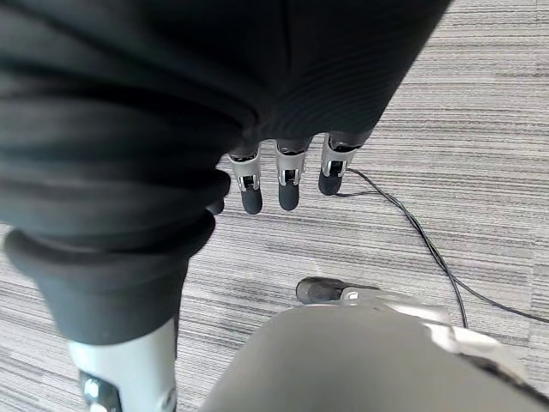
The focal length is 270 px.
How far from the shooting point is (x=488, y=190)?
1.710 ft

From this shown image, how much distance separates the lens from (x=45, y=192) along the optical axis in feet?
0.165

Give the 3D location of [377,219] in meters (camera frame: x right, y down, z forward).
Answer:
(0.243, 0.000, 0.568)

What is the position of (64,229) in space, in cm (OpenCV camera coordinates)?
(-3.6, 0.2, 5.0)

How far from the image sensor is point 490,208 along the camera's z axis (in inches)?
20.39

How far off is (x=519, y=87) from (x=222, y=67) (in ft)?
2.404

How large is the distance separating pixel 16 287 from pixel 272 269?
82.9 centimetres

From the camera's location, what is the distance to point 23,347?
32.65 inches

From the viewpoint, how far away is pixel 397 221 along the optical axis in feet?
1.843

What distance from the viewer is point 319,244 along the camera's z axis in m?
0.588

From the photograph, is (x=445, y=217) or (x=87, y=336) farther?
(x=445, y=217)

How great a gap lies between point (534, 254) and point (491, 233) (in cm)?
8.0

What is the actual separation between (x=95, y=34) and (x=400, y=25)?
6.3 centimetres

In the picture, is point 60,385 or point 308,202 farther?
point 60,385

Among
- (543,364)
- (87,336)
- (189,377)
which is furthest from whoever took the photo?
(189,377)

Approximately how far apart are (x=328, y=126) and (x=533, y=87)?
2.246ft

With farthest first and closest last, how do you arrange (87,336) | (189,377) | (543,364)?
(189,377)
(543,364)
(87,336)

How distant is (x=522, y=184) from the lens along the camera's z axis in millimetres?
508

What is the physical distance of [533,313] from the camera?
488 mm

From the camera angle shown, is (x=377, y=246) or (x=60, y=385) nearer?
(x=377, y=246)

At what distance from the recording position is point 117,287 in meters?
0.050

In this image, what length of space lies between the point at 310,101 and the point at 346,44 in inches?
0.92

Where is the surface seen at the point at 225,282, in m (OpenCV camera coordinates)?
(-0.086, 0.150, 0.638)
